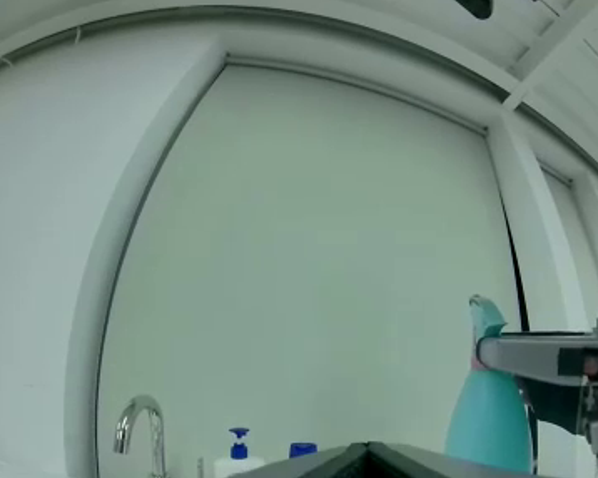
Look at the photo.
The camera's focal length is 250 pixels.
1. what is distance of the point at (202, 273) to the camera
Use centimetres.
71.5
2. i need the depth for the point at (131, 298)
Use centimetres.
65.9
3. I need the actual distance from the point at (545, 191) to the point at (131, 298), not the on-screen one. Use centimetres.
176.2
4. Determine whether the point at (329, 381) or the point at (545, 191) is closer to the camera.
point at (329, 381)
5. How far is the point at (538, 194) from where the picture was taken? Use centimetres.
90.7
